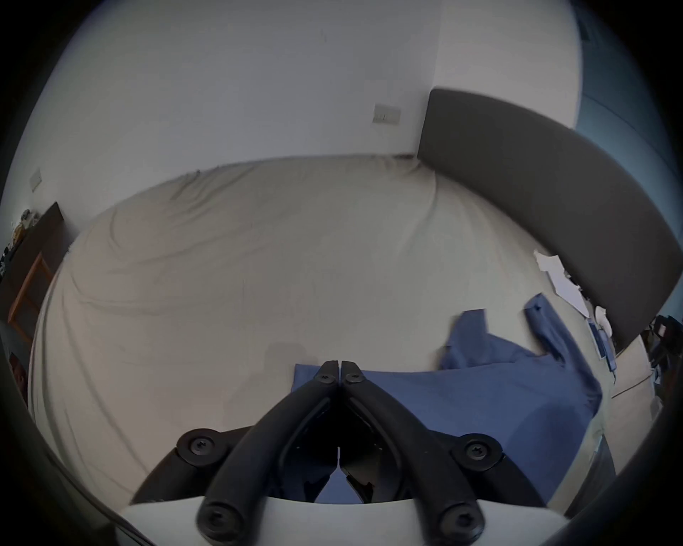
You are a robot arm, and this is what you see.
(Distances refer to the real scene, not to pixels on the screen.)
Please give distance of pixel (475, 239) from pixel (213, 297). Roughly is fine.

Around 24 in.

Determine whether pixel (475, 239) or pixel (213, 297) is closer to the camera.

Pixel (213, 297).

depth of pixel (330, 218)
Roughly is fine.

Around 18 in.

